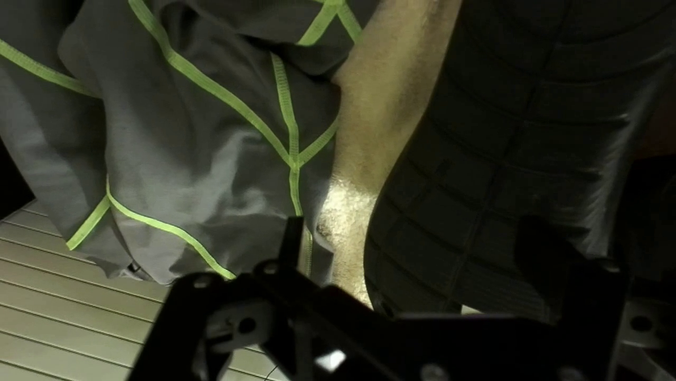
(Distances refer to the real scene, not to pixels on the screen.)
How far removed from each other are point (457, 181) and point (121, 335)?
1255 millimetres

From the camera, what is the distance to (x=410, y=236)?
7.67 inches

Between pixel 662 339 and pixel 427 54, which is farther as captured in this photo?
pixel 427 54

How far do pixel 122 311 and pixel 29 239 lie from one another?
431mm

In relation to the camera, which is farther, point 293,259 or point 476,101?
point 476,101

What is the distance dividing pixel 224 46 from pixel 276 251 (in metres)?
0.15

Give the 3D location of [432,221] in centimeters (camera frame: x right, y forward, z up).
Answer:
(4.4, 18.5, -1.4)

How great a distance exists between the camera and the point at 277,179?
25.0cm

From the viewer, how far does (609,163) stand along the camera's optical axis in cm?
14.4

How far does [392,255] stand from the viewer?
20.5cm

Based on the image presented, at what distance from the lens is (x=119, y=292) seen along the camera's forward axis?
4.024 ft

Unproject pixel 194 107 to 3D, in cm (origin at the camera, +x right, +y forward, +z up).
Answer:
(-7.8, 20.5, 4.4)

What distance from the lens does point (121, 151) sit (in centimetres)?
19.9

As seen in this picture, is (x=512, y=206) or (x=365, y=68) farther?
(x=365, y=68)

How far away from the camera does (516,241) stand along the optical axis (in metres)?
0.16

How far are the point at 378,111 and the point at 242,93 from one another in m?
0.08

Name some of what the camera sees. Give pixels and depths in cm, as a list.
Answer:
- black shoe [491,148]: 16.2 cm
- grey garment [174,158]: 21.5 cm

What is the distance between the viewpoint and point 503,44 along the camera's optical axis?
0.15 m
